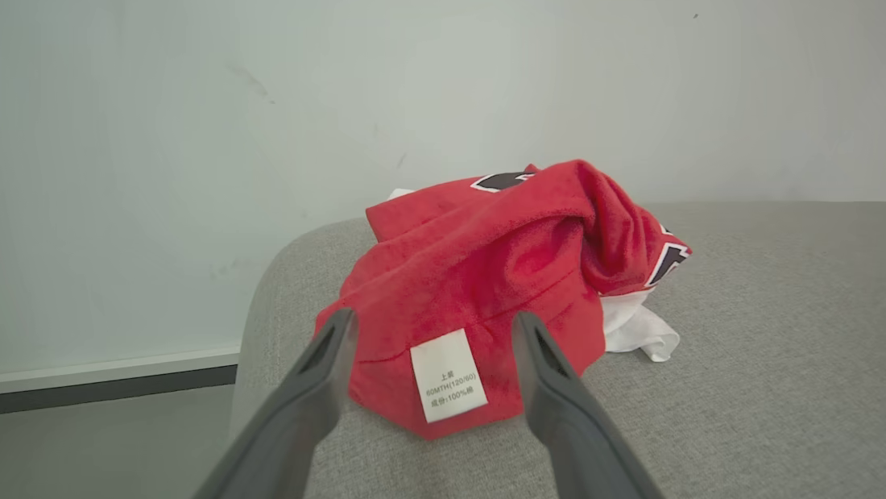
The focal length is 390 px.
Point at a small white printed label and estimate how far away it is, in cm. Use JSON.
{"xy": [450, 387], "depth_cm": 15.9}
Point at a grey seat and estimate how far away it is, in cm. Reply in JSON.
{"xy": [790, 423], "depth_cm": 18.5}
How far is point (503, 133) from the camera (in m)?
0.504
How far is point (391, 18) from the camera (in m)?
0.399
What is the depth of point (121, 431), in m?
0.532
